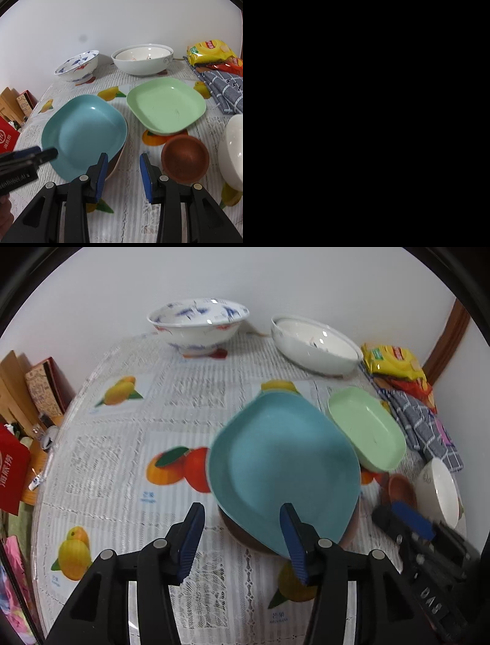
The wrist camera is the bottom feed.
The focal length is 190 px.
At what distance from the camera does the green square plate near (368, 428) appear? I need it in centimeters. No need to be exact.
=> It's 27 cm away.
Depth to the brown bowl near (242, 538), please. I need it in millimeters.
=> Its depth is about 159 mm.
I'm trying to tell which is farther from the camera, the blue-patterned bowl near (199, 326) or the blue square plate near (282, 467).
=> Probably the blue-patterned bowl.
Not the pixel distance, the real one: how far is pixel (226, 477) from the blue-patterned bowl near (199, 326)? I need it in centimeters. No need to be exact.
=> About 22 cm apart.
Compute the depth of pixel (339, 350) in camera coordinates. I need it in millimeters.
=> The camera is 334 mm from pixel (339, 350).
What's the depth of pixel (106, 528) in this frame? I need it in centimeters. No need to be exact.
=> Roughly 15 cm from the viewpoint.
